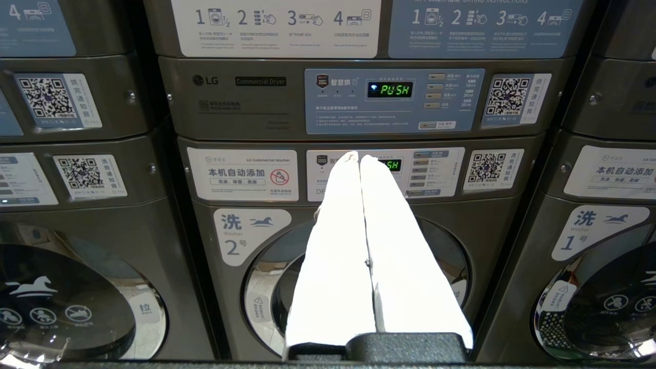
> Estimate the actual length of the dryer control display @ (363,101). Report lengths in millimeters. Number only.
279
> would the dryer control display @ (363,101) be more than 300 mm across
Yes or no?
no
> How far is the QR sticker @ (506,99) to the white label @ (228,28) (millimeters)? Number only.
448
